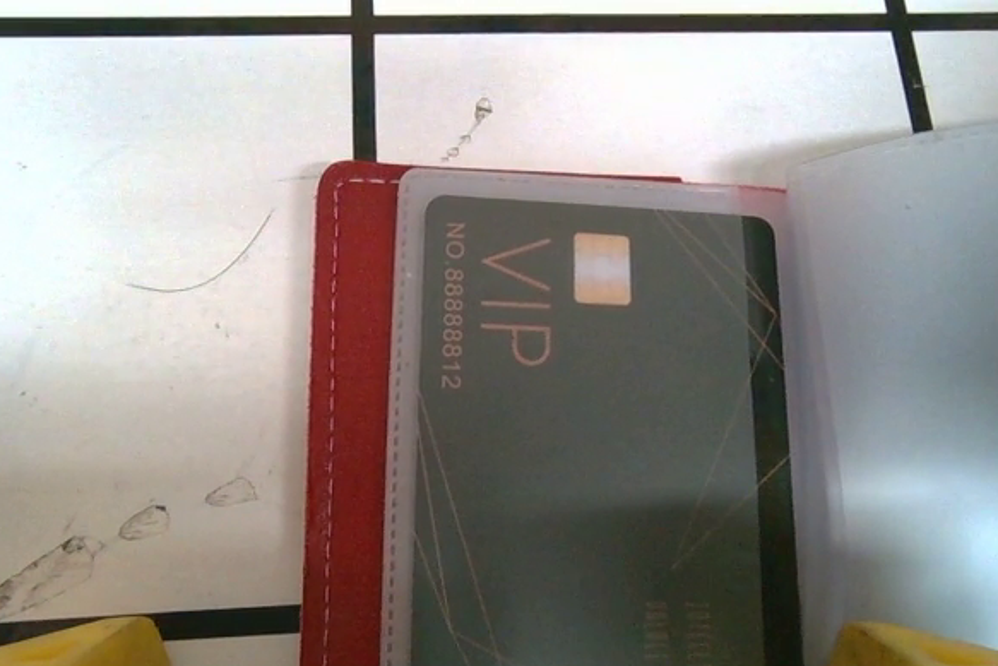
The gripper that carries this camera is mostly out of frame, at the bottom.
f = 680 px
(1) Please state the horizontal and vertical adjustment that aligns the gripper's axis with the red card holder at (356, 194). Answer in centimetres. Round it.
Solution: 2 centimetres left and 6 centimetres up.
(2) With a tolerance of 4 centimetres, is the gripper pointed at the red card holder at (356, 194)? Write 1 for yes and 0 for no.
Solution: 0
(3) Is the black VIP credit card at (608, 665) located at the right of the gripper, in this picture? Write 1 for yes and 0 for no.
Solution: 1
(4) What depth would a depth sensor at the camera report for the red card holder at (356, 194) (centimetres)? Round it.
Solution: 10 centimetres.
